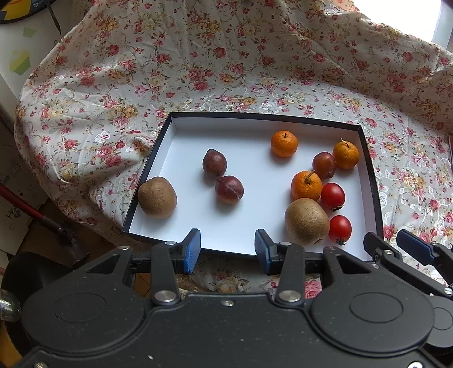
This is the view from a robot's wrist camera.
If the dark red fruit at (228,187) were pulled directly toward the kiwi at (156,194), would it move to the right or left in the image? left
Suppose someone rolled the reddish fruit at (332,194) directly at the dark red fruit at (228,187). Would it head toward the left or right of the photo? left
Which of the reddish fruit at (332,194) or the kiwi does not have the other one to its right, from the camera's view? the reddish fruit
